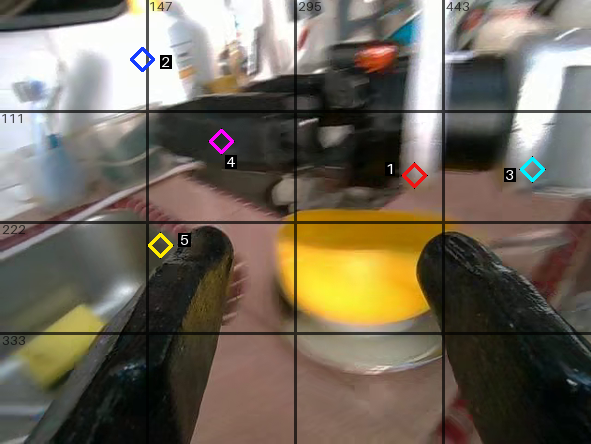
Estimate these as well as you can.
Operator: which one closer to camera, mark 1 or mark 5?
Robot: mark 1
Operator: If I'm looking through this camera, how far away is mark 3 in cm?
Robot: 12.6
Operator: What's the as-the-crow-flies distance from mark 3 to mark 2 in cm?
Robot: 52.1
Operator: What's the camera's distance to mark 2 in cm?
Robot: 50.8
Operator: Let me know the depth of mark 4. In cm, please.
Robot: 14.5
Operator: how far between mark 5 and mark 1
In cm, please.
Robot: 38.6
